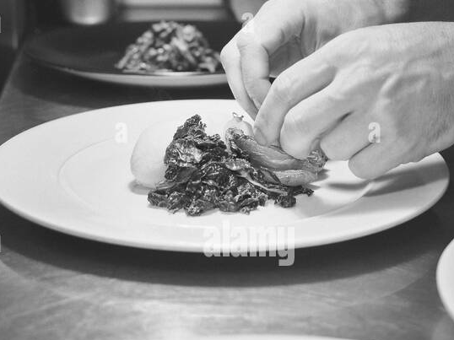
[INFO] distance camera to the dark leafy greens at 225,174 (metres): 0.95
